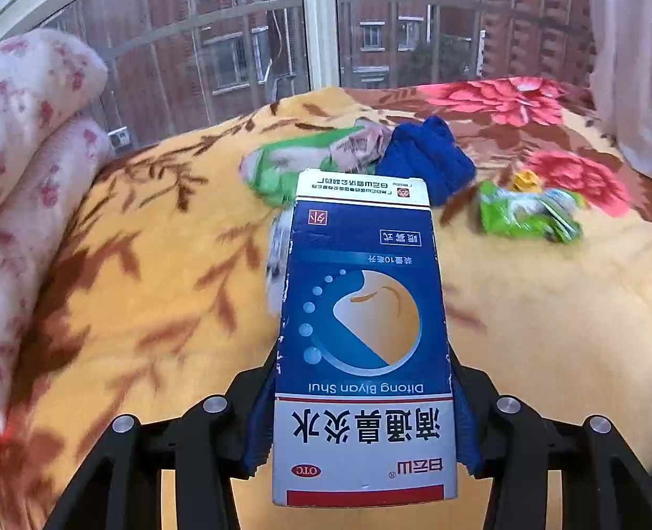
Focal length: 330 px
depth from camera for the surface at (399, 151) Answer: 295 millimetres
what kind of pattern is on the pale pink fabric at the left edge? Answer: it has small darker pink and red flowers scattered over it.
Report the depth value at the fuzzy yellow floral blanket at pixel (573, 323). Answer: 192 millimetres
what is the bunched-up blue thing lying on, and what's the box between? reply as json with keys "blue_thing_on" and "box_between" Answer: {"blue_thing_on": "yellow floral blanket", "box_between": "the two gripper jaws"}
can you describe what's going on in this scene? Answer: a black gripper is holding a blue and white medicine box upside down over a yellow floral blanket. behind the box there are some crumpled green packets and a bunched-up blue cloth-like item. at the back is a window looking out on a reddish brick building, with pink floral fabric off to the left.
Can you measure the blue-and-white rectangular cardboard medicine box at pixel (361, 339) to the fuzzy yellow floral blanket at pixel (573, 323)? Answer: 206 millimetres
Verify: the surface at (549, 57) has smaller depth from the camera than the blue-and-white rectangular cardboard medicine box at pixel (361, 339). Answer: no
